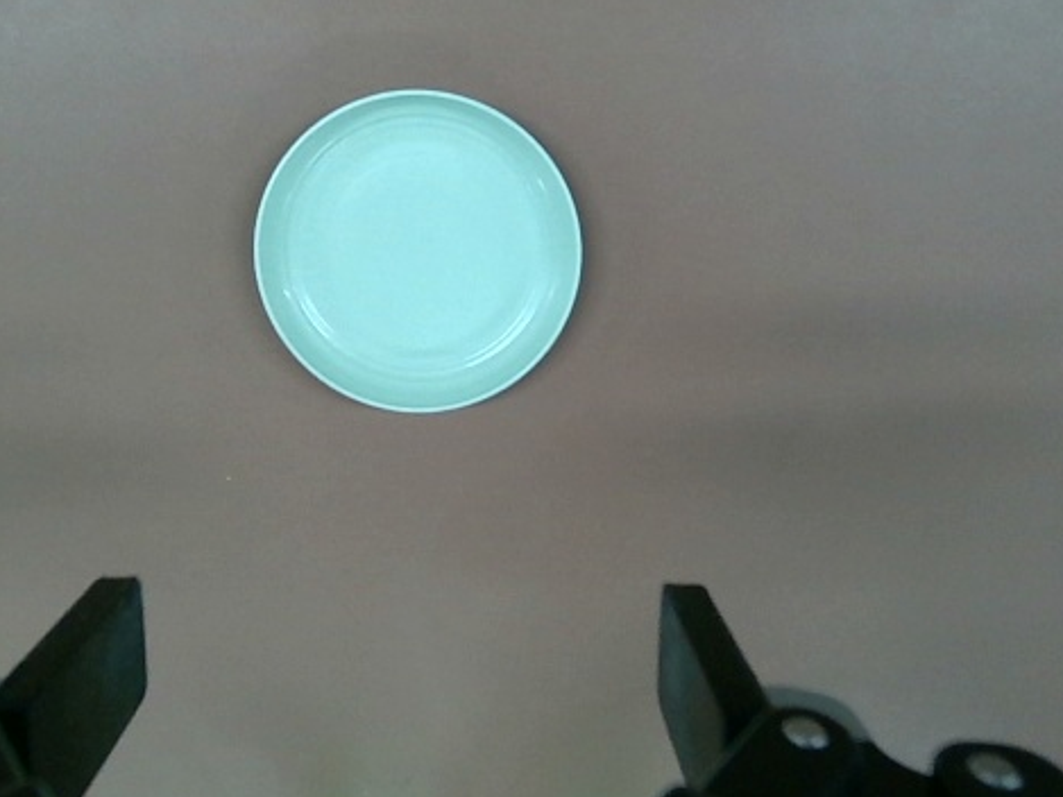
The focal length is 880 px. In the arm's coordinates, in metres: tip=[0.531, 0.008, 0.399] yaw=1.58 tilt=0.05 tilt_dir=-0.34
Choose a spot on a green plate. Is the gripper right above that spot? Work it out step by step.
Green plate: pixel (420, 250)
Where the gripper would land: (456, 275)
Gap right in the picture ≈ -0.022 m
Gap up in the picture ≈ 0.017 m
Picture right, in the arm's axes = (cos(yaw), sin(yaw)) = (cos(1.58), sin(1.58)) = (-0.009, 1.000)
Picture up, in the arm's axes = (-sin(yaw), cos(yaw)) = (-1.000, -0.009)
Move = gap right × picture right + gap up × picture up = -0.022 × (-0.009, 1.000) + 0.017 × (-1.000, -0.009) = (-0.017, -0.022) m
Goal = tip + move = (0.531, 0.008) + (-0.017, -0.022) = (0.514, -0.014) m
Distance to move = √((-0.017)² + (-0.022)²) = 0.028 m
Lined up (within 0.02 m)? 0.028 ≥ 0.02, so no
